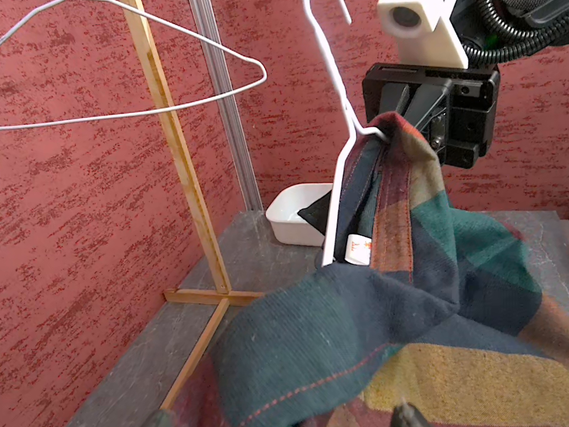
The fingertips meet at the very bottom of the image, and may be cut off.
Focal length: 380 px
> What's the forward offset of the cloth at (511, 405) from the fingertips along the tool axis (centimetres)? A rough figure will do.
6cm
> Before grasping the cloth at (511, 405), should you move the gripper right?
yes
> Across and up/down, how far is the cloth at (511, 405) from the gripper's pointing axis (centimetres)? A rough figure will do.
11cm to the right, 7cm down
